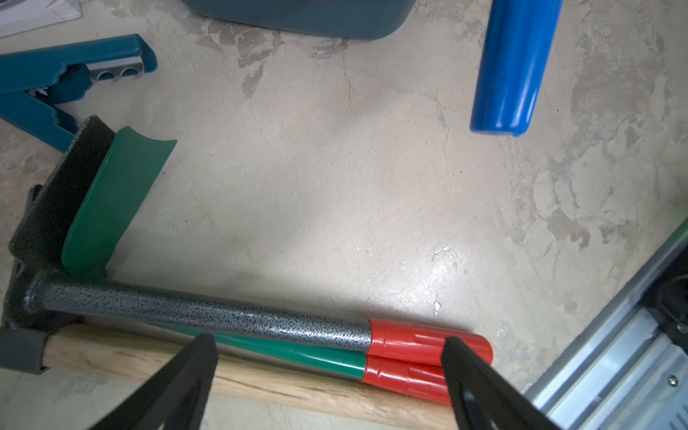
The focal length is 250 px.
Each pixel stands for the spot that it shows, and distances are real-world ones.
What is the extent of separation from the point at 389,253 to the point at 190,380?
0.183m

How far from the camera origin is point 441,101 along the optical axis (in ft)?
0.832

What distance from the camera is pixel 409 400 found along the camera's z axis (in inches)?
8.46

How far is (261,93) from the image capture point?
22.9cm

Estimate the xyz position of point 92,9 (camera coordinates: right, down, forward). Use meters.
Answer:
(-0.231, -0.177, 0.211)

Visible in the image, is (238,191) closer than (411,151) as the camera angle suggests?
Yes

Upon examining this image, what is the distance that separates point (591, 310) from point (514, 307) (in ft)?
0.265

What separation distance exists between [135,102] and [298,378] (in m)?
0.266

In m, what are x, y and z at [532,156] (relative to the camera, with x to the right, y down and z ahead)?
(0.193, -0.057, 0.263)

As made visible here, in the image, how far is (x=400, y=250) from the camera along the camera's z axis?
0.778 feet

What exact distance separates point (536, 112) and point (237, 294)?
0.342m

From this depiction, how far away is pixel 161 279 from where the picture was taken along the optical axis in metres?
0.206

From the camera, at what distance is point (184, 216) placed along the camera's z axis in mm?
212

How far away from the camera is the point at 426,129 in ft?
0.817

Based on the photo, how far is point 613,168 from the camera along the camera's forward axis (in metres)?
0.274

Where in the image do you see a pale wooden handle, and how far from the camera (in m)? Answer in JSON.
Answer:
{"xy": [257, 379], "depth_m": 0.195}

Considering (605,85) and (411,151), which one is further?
(605,85)

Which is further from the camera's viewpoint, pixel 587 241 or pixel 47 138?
pixel 587 241
